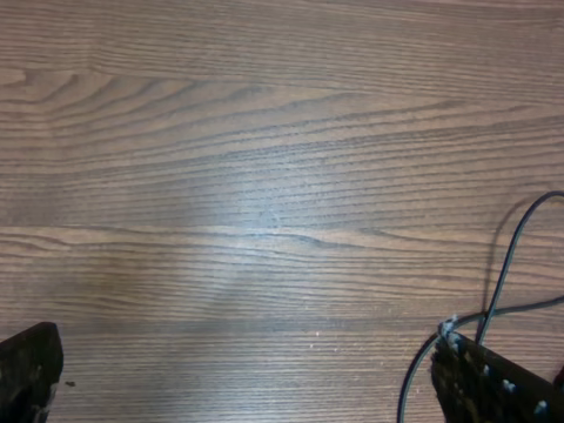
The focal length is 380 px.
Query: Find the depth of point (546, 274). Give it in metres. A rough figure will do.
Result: 0.36 metres
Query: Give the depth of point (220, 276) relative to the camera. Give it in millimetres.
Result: 298 millimetres
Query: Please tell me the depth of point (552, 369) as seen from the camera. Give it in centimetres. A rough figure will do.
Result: 35 centimetres
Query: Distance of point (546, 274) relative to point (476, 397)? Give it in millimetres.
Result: 344 millimetres
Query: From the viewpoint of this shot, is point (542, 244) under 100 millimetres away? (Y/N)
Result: N
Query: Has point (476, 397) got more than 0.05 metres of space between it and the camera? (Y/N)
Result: Y
